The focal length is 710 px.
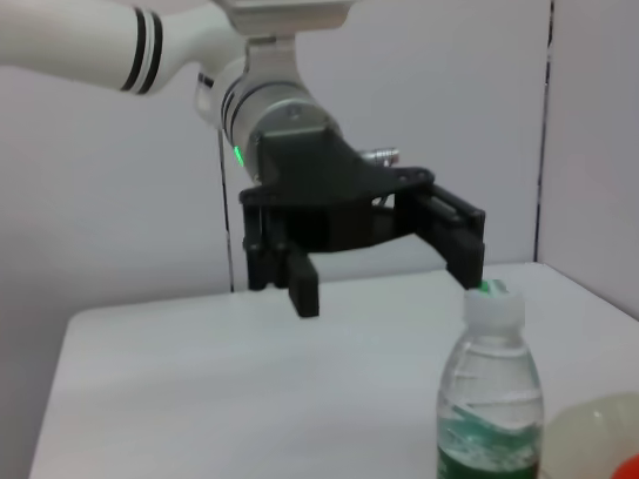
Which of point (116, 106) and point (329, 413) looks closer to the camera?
point (329, 413)

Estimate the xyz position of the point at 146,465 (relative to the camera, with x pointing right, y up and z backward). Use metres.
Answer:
(-0.132, -0.173, -0.544)

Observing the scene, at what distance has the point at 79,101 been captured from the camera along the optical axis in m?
0.784

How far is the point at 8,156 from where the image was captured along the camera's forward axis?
0.786m

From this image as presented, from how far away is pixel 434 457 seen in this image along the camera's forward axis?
0.546m

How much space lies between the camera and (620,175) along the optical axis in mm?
780

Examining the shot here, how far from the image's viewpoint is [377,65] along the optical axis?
32.98 inches

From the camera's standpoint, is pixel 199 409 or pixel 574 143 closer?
pixel 199 409

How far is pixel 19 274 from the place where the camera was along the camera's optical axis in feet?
2.710

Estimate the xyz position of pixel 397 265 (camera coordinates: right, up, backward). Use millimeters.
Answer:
(101, -34, -923)

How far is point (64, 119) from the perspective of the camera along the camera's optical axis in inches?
30.97

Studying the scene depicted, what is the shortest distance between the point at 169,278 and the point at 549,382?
0.452m

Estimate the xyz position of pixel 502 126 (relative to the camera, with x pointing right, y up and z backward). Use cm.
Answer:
(22.7, 14.1, -89.2)

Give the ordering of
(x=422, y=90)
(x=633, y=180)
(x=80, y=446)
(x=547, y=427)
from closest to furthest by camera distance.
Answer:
(x=547, y=427), (x=80, y=446), (x=633, y=180), (x=422, y=90)

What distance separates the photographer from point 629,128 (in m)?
0.759

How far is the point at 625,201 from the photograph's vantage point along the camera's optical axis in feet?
2.553

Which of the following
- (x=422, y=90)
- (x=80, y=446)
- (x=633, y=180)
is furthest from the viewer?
(x=422, y=90)

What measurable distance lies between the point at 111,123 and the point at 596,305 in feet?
1.911

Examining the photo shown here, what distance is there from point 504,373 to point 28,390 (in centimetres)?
67.0

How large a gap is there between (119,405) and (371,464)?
23.4cm

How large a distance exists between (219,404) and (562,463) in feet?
0.957

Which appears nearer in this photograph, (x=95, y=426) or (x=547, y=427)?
(x=547, y=427)

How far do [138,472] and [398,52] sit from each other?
0.548 meters
